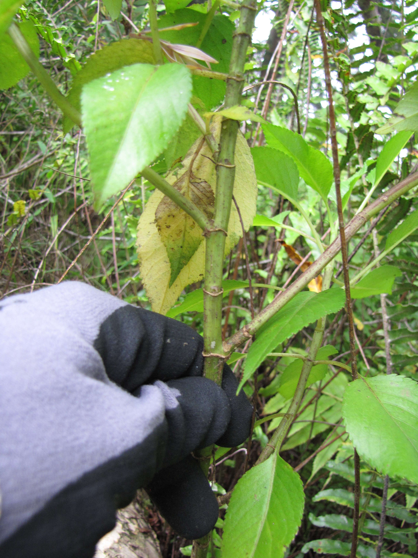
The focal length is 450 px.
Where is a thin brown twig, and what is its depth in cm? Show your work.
Pixel: (342, 254)
Opposite edges: (319, 0), (354, 554)
Size in the image = sqrt((354 - 319)**2 + (554 - 0)**2) = 555 px
Physical size ~ 22.0 cm
Depth = focal length * physical size / size in the image = 450 * 22.0 / 555 = 17.8 cm
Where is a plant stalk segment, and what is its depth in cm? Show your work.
Pixel: (43, 75)
Opposite edges: (9, 27), (79, 126)
Size in the image = sqrt((79 - 9)**2 + (126 - 27)**2) = 121 px
Physical size ~ 4.5 cm
Depth = focal length * physical size / size in the image = 450 * 4.5 / 121 = 16.7 cm
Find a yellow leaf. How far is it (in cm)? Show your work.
Pixel: (195, 264)
Opposite edges: (149, 297), (244, 138)
Size in the image = sqrt((244 - 149)**2 + (297 - 138)**2) = 185 px
Physical size ~ 9.2 cm
Depth = focal length * physical size / size in the image = 450 * 9.2 / 185 = 22.4 cm
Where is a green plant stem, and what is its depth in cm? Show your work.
Pixel: (301, 383)
Opposite edges: (259, 463), (332, 265)
Size in the image = sqrt((332 - 259)**2 + (463 - 265)**2) = 211 px
Physical size ~ 11.1 cm
Depth = focal length * physical size / size in the image = 450 * 11.1 / 211 = 23.7 cm
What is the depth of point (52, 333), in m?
0.157
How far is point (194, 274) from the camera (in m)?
0.231
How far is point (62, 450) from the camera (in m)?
0.141
